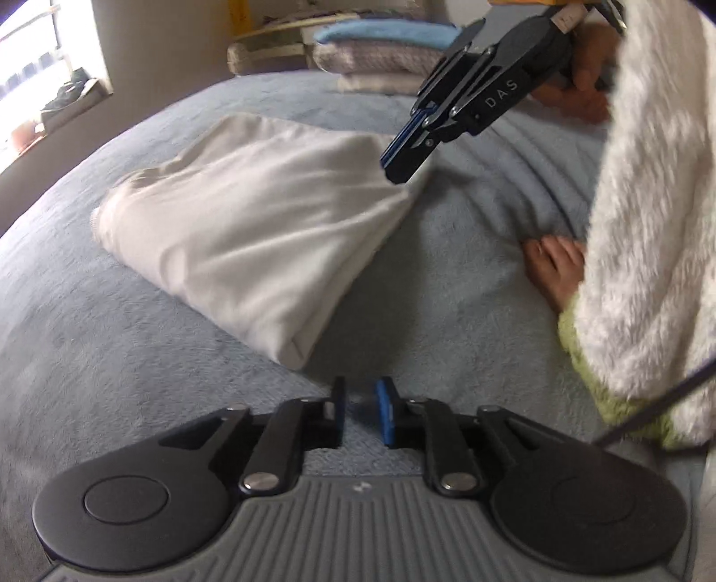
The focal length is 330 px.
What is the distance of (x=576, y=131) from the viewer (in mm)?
377

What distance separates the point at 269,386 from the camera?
7.14 inches

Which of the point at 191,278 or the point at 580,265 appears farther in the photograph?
the point at 580,265

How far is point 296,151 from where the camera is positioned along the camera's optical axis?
285 millimetres

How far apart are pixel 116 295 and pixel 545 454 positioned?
1.025 feet

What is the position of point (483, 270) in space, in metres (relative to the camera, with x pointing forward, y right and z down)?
(0.231, 0.089, -0.029)

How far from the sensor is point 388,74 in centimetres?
47.8

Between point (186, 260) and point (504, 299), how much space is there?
217 millimetres

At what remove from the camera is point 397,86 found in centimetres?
48.7

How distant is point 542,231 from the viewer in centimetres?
27.4

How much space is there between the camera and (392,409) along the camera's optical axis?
0.105m

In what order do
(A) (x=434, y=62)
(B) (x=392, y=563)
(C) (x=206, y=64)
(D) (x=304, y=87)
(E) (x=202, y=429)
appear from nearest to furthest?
(B) (x=392, y=563) → (E) (x=202, y=429) → (A) (x=434, y=62) → (D) (x=304, y=87) → (C) (x=206, y=64)

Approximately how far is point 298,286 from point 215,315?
56 mm

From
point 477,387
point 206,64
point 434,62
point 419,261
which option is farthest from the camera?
point 206,64

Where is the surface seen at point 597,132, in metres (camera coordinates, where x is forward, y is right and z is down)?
(0.381, 0.379, -0.287)

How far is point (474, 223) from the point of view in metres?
0.259

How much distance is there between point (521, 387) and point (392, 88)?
54.4 cm

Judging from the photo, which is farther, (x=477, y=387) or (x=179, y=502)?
(x=477, y=387)

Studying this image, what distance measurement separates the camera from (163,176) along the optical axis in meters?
0.312

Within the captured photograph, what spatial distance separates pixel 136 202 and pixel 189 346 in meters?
0.178

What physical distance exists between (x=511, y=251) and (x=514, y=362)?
10.4 centimetres

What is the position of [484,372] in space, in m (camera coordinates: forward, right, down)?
(0.184, 0.072, 0.035)

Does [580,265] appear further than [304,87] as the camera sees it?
No
